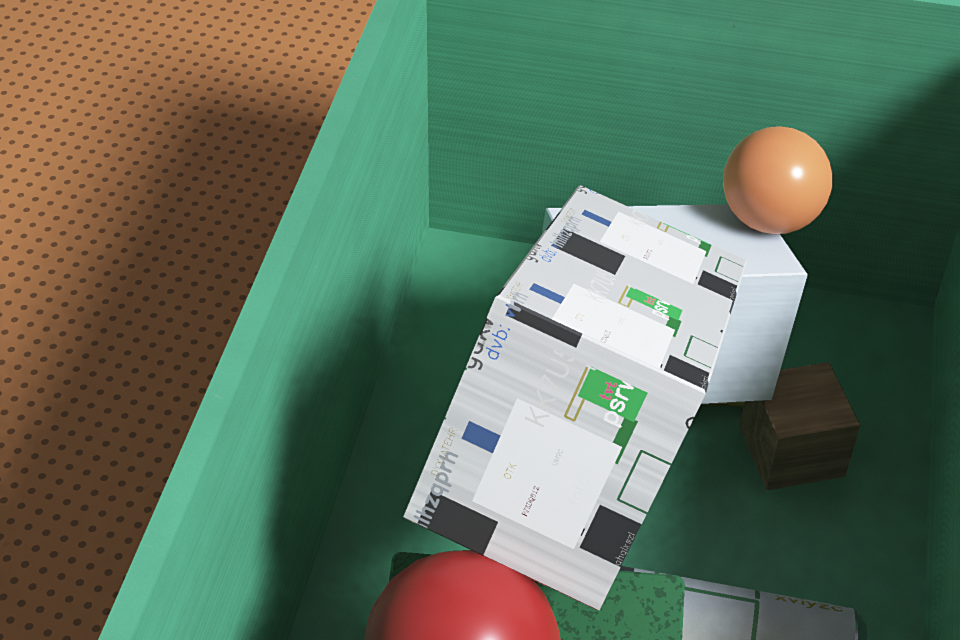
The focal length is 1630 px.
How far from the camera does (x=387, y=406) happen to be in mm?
719

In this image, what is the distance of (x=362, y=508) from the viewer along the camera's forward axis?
681mm

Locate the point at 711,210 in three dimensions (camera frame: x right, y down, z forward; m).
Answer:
(0.095, -0.045, 0.668)

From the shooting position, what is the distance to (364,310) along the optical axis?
0.678 m

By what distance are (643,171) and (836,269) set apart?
10.4 centimetres

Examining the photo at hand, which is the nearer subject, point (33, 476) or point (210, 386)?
point (210, 386)

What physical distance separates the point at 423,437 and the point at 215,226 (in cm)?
17.1

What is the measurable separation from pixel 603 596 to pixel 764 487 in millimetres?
212

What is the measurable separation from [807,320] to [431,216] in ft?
0.611

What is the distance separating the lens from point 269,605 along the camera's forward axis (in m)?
0.596

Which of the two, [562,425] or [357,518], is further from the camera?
[357,518]

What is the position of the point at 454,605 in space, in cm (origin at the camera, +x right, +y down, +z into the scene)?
(-0.8, 8.5, 48.3)

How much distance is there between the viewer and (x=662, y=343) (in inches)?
19.14

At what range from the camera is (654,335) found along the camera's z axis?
489 mm

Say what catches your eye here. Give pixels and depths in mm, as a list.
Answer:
- cube (801, 428): 668 mm
- box (579, 395): 476 mm

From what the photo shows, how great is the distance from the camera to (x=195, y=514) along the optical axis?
48.5 cm

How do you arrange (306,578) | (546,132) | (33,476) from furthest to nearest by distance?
1. (546,132)
2. (33,476)
3. (306,578)

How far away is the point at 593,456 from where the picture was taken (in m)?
0.482
